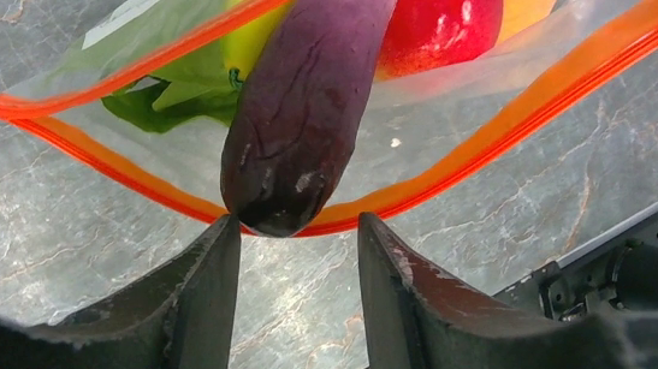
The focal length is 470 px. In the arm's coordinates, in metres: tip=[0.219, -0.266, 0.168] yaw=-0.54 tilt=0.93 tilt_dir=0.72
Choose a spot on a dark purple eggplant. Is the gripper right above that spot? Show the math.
Dark purple eggplant: at (290, 142)
Spot straight below the gripper: (297, 223)
Offset right in the picture ≈ -0.010 m
Offset up in the picture ≈ 0.024 m
Picture right, in the arm's axes = (cos(yaw), sin(yaw)) = (cos(-0.54), sin(-0.54)) = (0.858, -0.514)
Picture up, in the arm's axes = (-sin(yaw), cos(yaw)) = (0.514, 0.858)
Move = offset right × picture right + offset up × picture up = -0.010 × (0.858, -0.514) + 0.024 × (0.514, 0.858) = (0.004, 0.026) m
Target = tip + move = (0.219, -0.266) + (0.004, 0.026) = (0.223, -0.240) m
Length of the move = √(0.004² + 0.026²) = 0.026 m
Lined up (within 0.02 m)? 0.026 ≥ 0.02, so no
